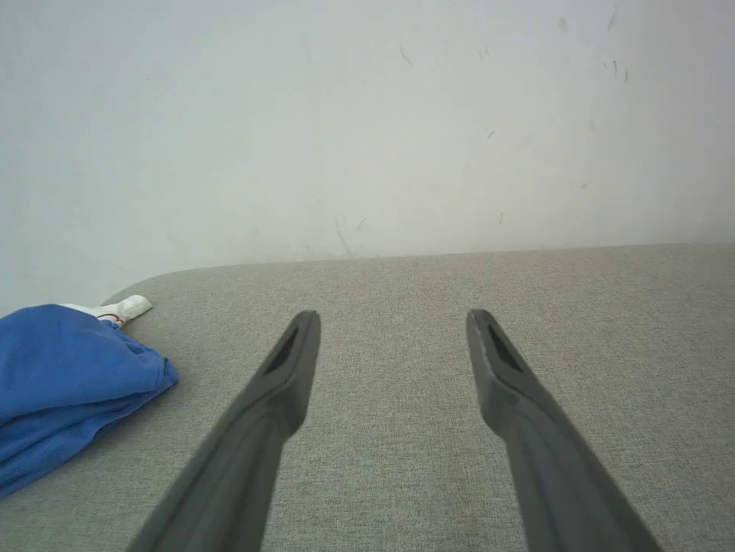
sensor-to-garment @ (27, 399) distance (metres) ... 0.248
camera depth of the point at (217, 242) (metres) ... 0.641
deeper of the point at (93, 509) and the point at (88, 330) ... point at (88, 330)
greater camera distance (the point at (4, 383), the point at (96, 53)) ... point at (96, 53)
